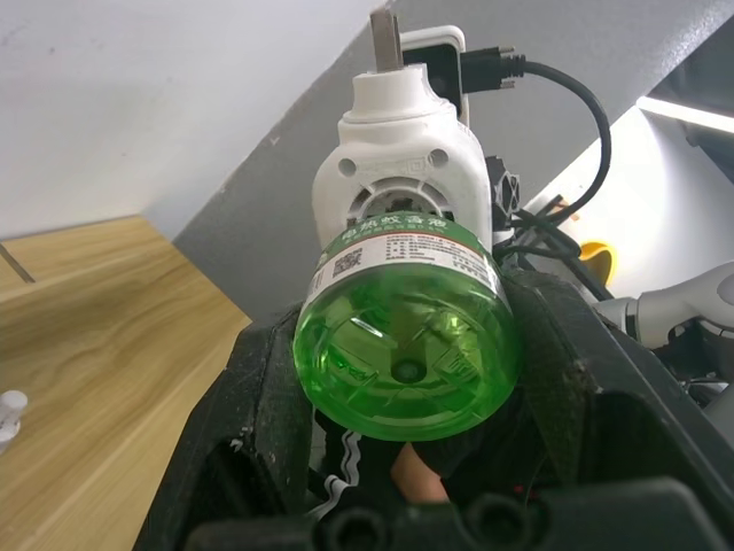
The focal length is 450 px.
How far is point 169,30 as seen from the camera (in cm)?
31.5

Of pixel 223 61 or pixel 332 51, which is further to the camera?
pixel 332 51

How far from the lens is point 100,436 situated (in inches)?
12.23

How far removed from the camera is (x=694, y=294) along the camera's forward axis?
12.23 inches

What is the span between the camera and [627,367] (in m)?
0.064

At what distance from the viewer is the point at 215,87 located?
428mm

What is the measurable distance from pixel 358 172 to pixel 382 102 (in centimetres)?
2.0

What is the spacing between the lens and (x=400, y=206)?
12.7 cm

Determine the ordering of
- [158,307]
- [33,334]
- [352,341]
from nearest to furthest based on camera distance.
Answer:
1. [352,341]
2. [33,334]
3. [158,307]

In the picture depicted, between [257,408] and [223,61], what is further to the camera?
[223,61]

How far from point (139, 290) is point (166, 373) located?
0.329ft

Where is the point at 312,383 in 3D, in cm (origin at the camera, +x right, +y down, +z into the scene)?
(-1.1, 2.1, 8.7)

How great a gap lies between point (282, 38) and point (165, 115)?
147 millimetres

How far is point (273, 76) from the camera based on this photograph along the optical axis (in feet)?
1.690

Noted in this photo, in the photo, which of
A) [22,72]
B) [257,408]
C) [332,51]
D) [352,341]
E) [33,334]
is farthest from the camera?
[332,51]

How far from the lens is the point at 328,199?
0.130m

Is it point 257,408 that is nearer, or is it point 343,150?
point 257,408

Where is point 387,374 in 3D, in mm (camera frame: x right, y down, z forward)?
(4, 19, 89)

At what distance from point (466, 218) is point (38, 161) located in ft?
1.093

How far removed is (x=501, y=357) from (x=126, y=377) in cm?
36.8

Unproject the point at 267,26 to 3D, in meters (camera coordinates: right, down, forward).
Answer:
(-0.094, -0.232, 0.415)

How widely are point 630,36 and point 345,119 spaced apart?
2.247 ft

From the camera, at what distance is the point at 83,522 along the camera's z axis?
0.263 metres
